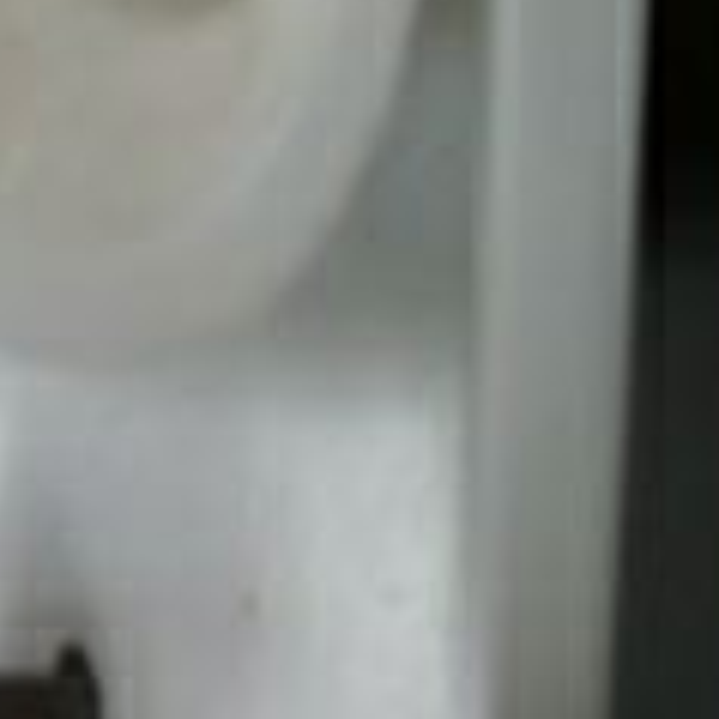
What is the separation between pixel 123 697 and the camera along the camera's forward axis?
0.10 metres

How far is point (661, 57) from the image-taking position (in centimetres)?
8.0

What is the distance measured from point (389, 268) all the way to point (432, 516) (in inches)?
0.61

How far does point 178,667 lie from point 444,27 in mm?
46

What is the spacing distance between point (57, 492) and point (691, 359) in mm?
61

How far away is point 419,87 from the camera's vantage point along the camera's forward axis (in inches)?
3.25

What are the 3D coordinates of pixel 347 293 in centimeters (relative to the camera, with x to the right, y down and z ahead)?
(-0.1, -0.3, 8.8)

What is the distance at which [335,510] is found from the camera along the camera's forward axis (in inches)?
3.71

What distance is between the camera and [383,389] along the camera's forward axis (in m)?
0.09

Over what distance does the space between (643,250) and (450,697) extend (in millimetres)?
33

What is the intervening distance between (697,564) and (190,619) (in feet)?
0.17

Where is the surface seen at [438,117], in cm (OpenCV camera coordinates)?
(0.7, -1.2, 8.3)

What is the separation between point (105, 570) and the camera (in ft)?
0.32

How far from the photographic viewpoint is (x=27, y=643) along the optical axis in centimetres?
10.0

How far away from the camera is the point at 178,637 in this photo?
3.91 inches

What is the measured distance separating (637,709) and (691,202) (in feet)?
0.10

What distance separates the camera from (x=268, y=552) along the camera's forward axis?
0.315 ft

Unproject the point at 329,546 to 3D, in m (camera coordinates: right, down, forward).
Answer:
(-0.003, 0.010, 0.095)
